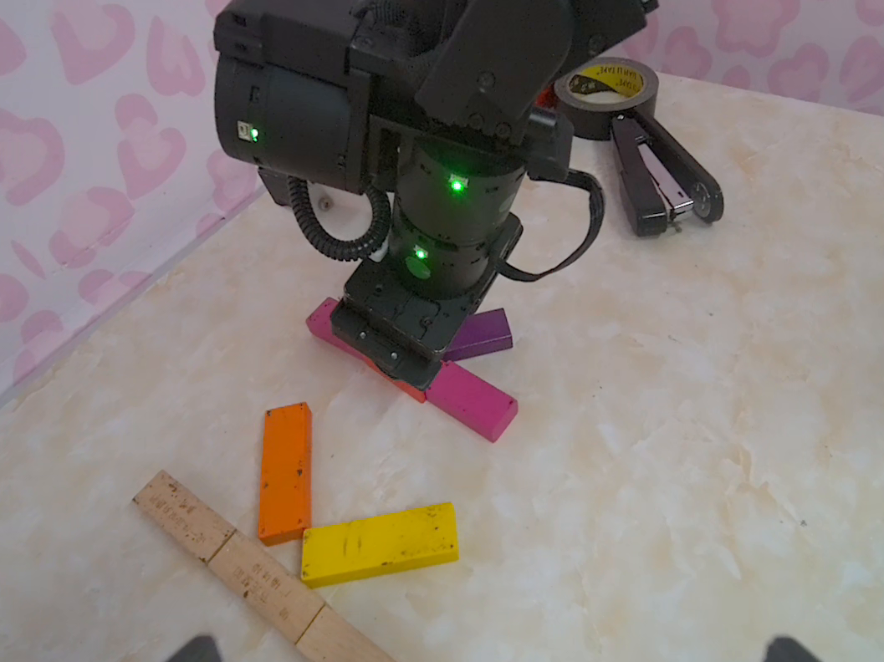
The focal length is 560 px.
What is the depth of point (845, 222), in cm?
47.1
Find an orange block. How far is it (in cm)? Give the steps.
Location: (287, 472)
Opposite edges: (284, 407), (284, 542)
Apparent size = 542 - 407 = 135 px
Real size ≈ 8.8 cm
Depth = focal length × real size / apparent size = 560 × 8.8 / 135 = 36.5 cm
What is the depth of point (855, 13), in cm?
56.3
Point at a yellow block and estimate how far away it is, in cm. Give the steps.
Location: (379, 543)
Opposite edges: (301, 561), (457, 530)
Apparent size = √((457 - 301)² + (561 - 530)²) = 159 px
Real size ≈ 9.2 cm
Depth = focal length × real size / apparent size = 560 × 9.2 / 159 = 32.4 cm
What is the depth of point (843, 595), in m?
0.30
